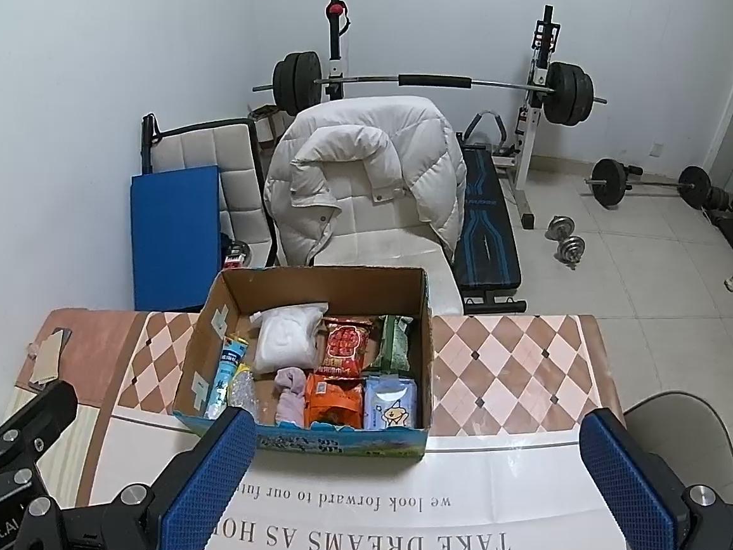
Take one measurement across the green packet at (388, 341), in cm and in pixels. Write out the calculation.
Physical size ≈ 8.4 cm
Edge pixels: (386, 373), (391, 315)
Apparent size = √((391 − 386)² + (373 − 315)²) = 58 px
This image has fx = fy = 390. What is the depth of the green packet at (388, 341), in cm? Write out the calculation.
Distance = focal length × physical size ÷ apparent size = 390 × 8.4 ÷ 58 = 56.5 cm
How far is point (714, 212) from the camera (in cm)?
205.3
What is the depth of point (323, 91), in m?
1.631
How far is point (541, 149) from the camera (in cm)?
214.0
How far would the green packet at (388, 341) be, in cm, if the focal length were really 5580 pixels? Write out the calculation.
Distance = focal length × physical size ÷ apparent size = 5580 × 8.4 ÷ 58 = 808.1 cm
